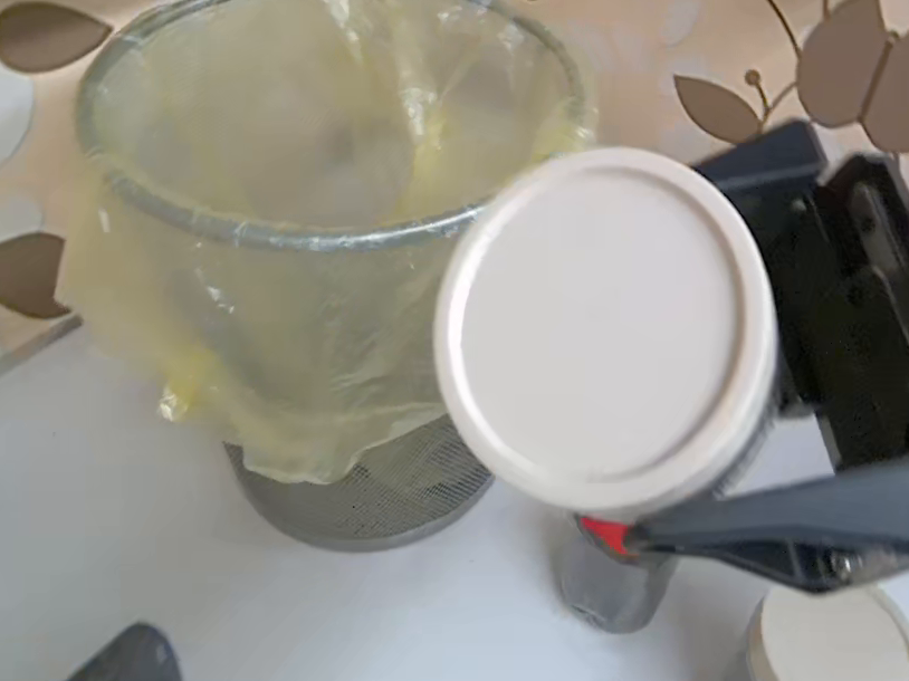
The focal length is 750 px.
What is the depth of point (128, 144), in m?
0.397
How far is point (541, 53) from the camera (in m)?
0.465
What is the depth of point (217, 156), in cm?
47.5
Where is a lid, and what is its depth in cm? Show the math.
Position in the image: (604, 299)
Endpoints: (574, 154), (634, 516)
Size in pixels = √((634 - 574)² + (516 - 154)²) = 367 px
True size ≈ 8.0 cm
Depth = focal length × true size / size in pixels = 750 × 8.0 / 367 = 16.3 cm
